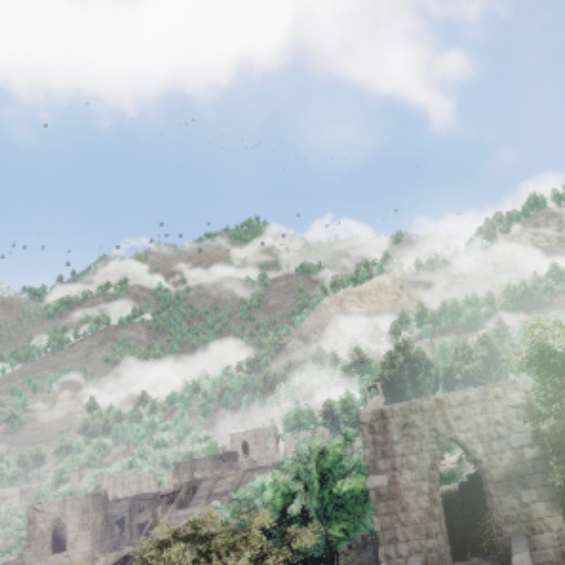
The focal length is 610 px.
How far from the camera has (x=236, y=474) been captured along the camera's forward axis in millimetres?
50175

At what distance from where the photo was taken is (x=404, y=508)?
836 inches

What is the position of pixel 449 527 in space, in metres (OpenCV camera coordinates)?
(7.10, 9.95, 25.71)

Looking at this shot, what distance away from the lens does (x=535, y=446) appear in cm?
1886

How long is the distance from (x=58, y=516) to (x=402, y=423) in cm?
4889

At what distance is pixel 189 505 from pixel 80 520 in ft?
56.6

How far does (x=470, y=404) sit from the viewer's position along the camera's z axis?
69.1ft

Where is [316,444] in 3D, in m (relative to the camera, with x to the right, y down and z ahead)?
(2.29, 8.46, 33.82)

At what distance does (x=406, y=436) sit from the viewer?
21614 mm

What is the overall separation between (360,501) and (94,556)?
36599 mm

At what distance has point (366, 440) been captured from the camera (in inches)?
869

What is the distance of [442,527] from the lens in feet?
68.2

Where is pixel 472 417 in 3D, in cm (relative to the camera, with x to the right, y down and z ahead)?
(671, 471, 2095)

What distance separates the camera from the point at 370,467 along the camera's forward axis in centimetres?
2187

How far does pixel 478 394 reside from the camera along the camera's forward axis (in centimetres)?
2102
